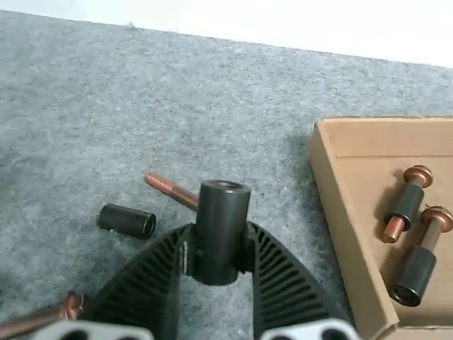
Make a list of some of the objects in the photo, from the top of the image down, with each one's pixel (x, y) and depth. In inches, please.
- cardboard box: [358, 164], 10.5 in
- copper bolt: [420, 176], 9.6 in
- copper bolt: [182, 195], 9.1 in
- copper bolt: [438, 220], 8.5 in
- copper bolt: [73, 306], 6.7 in

